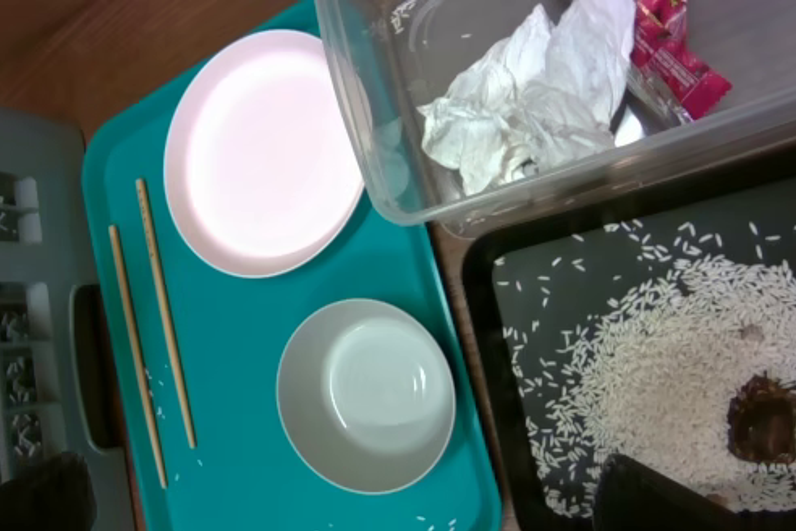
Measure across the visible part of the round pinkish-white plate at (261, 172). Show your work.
True size ≈ 18.4 cm
Edge pixels: (222, 50), (288, 270)
Apparent size = √((288 - 222)² + (270 - 50)²) = 230 px
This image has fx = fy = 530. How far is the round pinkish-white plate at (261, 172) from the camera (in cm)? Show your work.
Depth = focal length × true size / apparent size = 530 × 18.4 / 230 = 42.4 cm
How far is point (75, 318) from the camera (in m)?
0.467
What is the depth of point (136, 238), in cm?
47.4
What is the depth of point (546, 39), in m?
0.295
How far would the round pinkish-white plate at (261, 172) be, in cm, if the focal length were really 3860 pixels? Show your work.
Depth = focal length × true size / apparent size = 3860 × 18.4 / 230 = 308.8 cm
